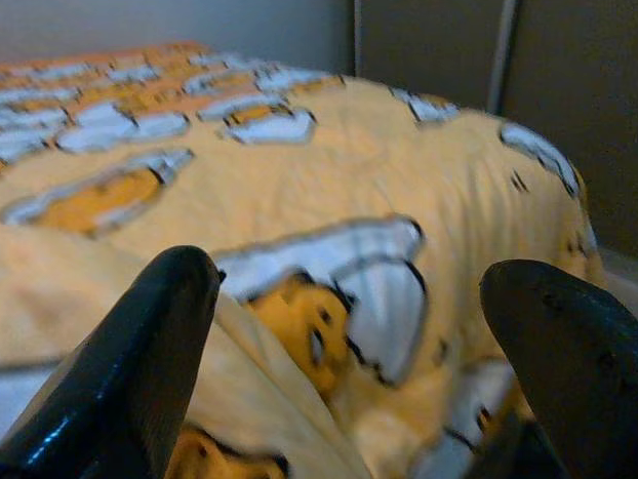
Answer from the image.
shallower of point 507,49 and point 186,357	Point 186,357
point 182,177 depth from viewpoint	0.446 meters
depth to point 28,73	1.063 meters
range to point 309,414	0.275 meters
